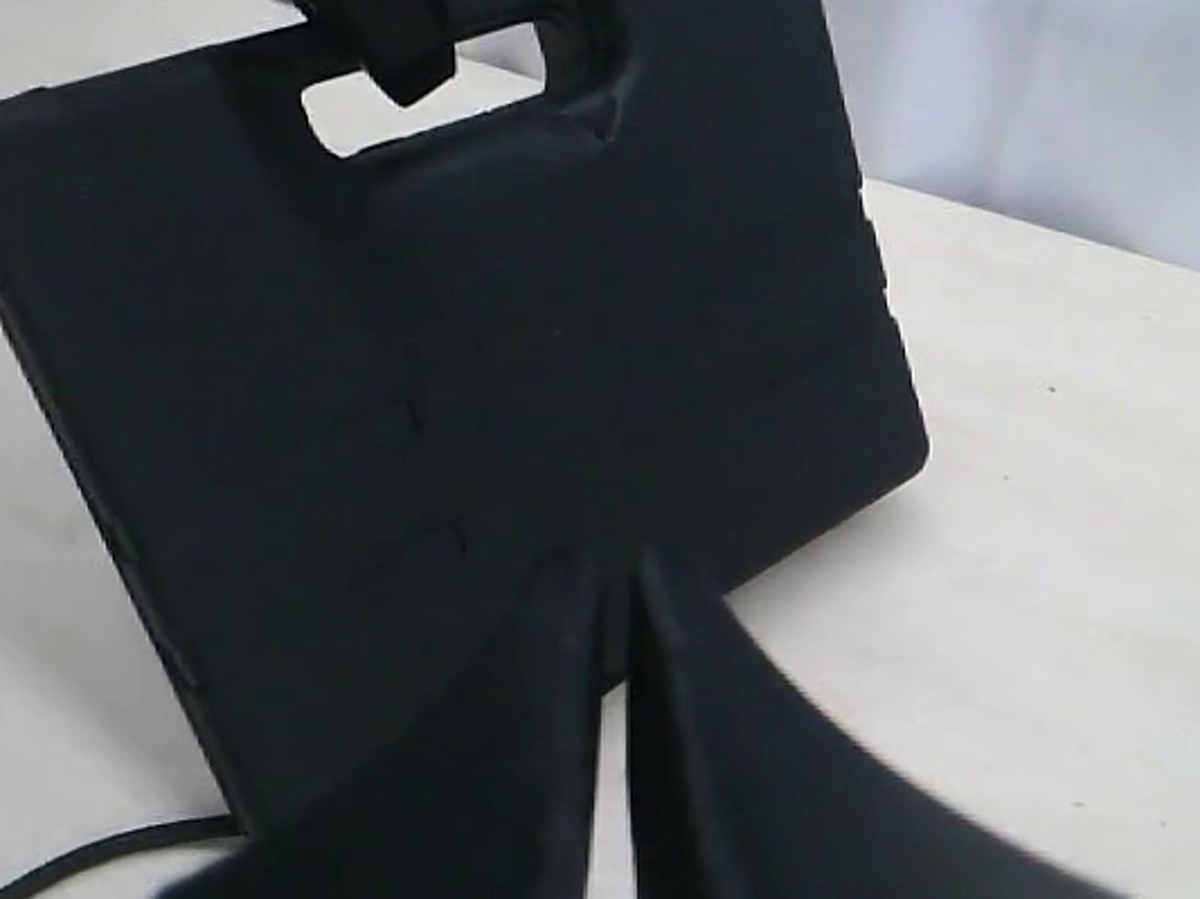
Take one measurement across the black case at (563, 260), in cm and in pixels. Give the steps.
Actual span ≈ 25.1 cm
Edges: (82, 486), (846, 128)
Apparent span = √((846 - 82)² + (486 - 128)²) = 844 px
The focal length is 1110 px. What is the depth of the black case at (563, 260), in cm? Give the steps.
Depth = focal length · actual span / apparent span = 1110 · 25.1 / 844 = 33.0 cm
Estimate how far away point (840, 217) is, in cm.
36.8
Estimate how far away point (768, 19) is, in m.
0.341
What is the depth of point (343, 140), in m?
0.660
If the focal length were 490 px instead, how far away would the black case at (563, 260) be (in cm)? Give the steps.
Depth = focal length · actual span / apparent span = 490 · 25.1 / 844 = 14.6 cm
